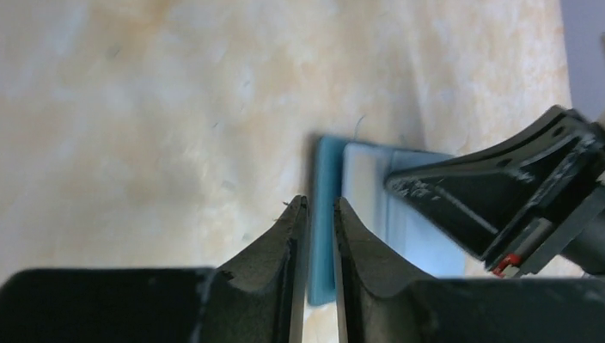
Measured from the camera, the spot at (232, 171) is 20.2 cm away.
Of the spot at (374, 25) and the spot at (585, 76), the one sitting further away is the spot at (585, 76).
The depth of the spot at (130, 47) is 16.8 cm.
The spot at (119, 145) lies at roughly 16.8 cm from the camera.
The spot at (370, 162) sits 26.4 cm from the camera.
